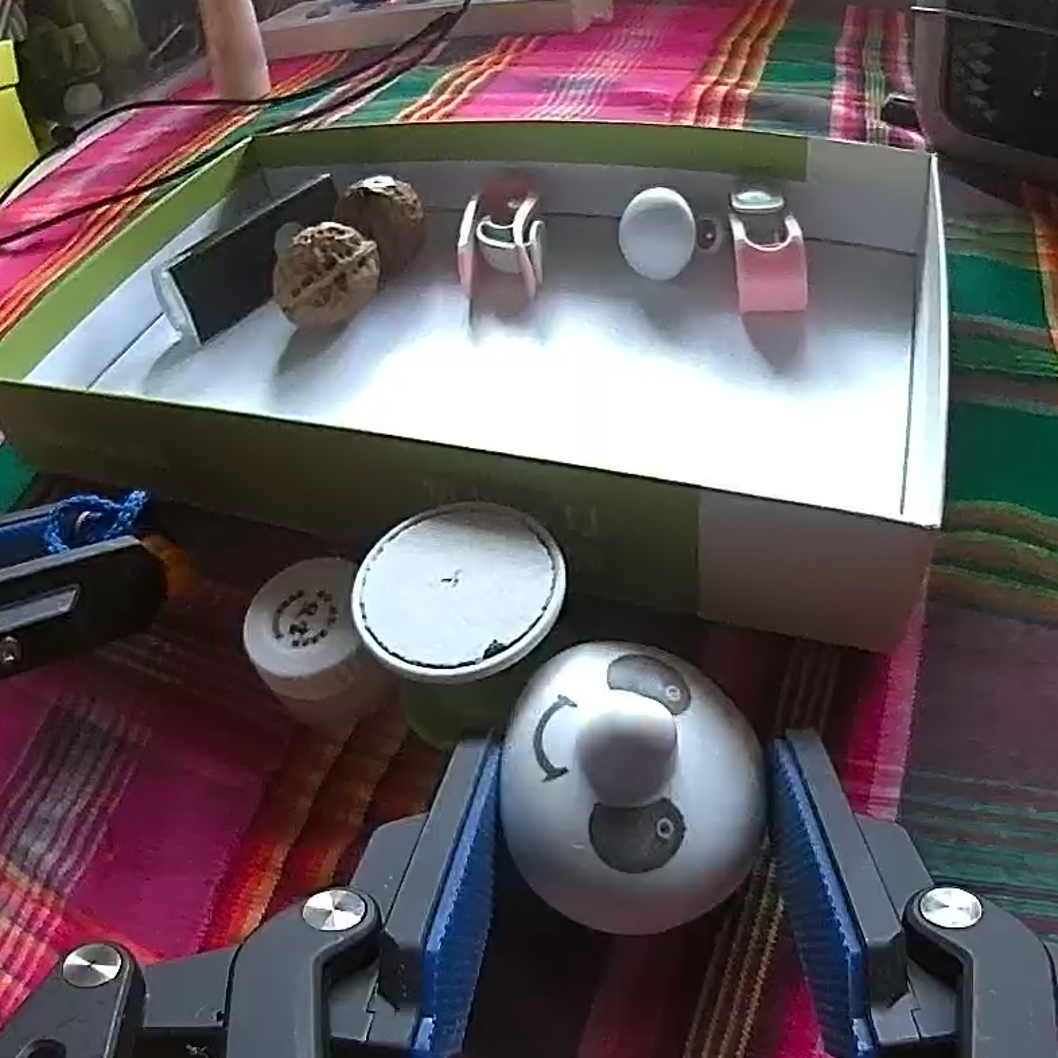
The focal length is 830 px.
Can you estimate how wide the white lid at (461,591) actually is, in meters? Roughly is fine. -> Maybe 0.03m.
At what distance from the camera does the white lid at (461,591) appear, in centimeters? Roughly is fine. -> About 12cm from the camera.
